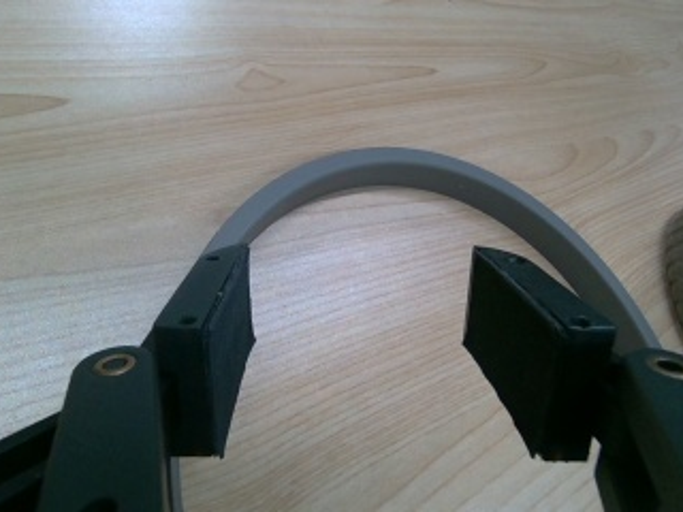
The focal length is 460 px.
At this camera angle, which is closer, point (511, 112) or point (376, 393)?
point (376, 393)

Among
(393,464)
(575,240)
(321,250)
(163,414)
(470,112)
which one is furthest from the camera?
(470,112)

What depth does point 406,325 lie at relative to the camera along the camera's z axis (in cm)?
17.1

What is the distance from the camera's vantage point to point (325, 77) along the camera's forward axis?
0.681ft

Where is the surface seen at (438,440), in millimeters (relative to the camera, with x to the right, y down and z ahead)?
(32, 62, 157)

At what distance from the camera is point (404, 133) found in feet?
0.702

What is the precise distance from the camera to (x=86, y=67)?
15.9cm

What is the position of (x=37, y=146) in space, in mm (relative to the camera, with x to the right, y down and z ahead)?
(-96, -35, 141)

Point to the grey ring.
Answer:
(423, 176)

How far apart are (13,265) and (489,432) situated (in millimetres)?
162

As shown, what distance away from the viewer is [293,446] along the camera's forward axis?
136mm

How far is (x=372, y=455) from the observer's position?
14.5 centimetres

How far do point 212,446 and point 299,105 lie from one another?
15.3cm

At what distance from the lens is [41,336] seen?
0.121 meters

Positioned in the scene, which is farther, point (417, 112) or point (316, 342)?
point (417, 112)

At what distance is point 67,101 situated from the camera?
0.151 metres

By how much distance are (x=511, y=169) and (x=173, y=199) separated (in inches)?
6.51

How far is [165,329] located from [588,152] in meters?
0.274
